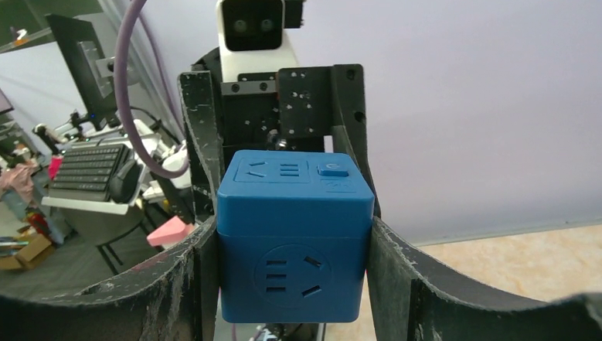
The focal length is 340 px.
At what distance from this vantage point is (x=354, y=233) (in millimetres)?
126

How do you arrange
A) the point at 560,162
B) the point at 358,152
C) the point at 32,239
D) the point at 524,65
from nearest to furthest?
the point at 358,152
the point at 524,65
the point at 560,162
the point at 32,239

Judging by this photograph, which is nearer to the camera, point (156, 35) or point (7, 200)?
point (156, 35)

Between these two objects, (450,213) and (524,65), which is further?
(450,213)

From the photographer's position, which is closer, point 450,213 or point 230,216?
point 230,216

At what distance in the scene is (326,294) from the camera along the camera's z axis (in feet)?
0.434

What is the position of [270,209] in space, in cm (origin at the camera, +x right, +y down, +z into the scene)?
(-1.1, 1.4, 12.1)

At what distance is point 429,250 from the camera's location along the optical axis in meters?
0.767

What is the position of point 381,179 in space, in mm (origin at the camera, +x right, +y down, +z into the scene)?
(194, 23, 803)

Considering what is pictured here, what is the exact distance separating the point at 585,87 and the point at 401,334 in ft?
2.496

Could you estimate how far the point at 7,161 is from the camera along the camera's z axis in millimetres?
2889

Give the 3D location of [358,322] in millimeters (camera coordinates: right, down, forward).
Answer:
(117, 307, 664)

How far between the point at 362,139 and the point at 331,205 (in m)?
0.099

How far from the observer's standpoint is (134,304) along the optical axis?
6.4cm

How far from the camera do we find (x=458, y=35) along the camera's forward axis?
2.026ft

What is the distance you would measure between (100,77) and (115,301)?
794mm

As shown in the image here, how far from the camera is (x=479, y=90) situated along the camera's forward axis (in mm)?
659

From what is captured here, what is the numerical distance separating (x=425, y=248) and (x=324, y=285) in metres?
0.720

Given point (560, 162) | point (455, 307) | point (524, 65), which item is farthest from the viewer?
point (560, 162)

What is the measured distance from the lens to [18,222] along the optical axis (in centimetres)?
361.0

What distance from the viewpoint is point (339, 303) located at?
0.134m

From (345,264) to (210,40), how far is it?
678 mm

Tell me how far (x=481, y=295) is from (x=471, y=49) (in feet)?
2.220
